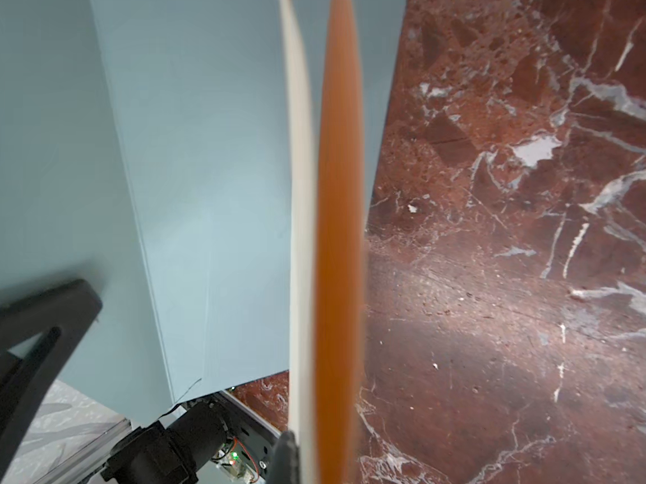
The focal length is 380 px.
Depth estimate for the spot at pixel [175, 353], please. Measure in inches.
Answer: 7.3 in
The spot at pixel [185, 419] vs the spot at pixel [609, 301], which is nearer the lens?
Answer: The spot at pixel [609, 301]
Depth reading at the spot at pixel [133, 124] in inches?
Answer: 4.7 in
In this picture, how far from the camera is the spot at pixel [543, 178] in inches?
Answer: 8.5 in
